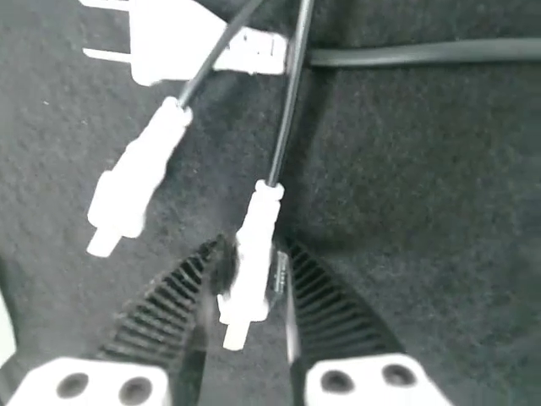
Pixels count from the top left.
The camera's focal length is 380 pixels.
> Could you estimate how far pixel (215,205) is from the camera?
11.6 centimeters
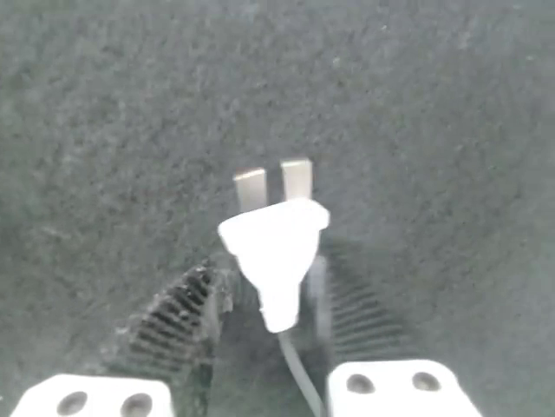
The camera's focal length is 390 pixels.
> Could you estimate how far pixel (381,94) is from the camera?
10.3 centimeters
